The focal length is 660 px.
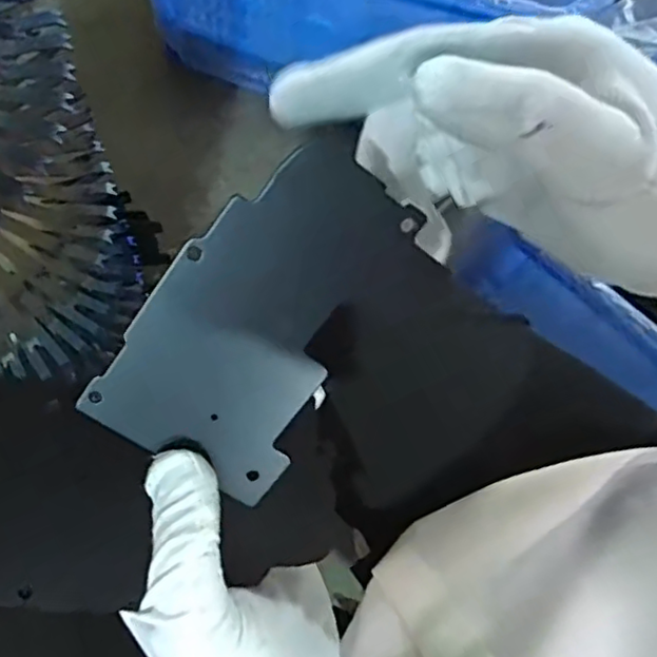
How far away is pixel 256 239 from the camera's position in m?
0.191

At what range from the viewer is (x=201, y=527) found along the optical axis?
0.198m

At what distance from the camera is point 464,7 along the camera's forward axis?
26.41 inches

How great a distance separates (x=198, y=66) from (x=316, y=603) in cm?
74.7

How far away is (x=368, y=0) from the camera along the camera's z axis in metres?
0.683

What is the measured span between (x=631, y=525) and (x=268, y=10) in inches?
26.69

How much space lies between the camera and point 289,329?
203 millimetres

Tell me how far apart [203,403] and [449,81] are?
0.115 meters

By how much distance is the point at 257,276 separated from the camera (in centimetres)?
19.5

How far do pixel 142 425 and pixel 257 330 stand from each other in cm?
4.9

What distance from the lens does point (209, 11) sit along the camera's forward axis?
2.548ft

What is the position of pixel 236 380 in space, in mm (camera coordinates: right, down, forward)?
(-31, 17, 206)

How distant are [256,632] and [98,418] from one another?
8.5 centimetres

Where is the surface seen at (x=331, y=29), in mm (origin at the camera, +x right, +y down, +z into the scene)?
(-7, -322, 732)

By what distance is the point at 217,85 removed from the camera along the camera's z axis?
84.8 centimetres

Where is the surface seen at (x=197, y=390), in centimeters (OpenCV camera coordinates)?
(-4.4, 2.0, 20.5)

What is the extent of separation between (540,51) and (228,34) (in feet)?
2.257

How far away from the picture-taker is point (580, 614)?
0.233 metres
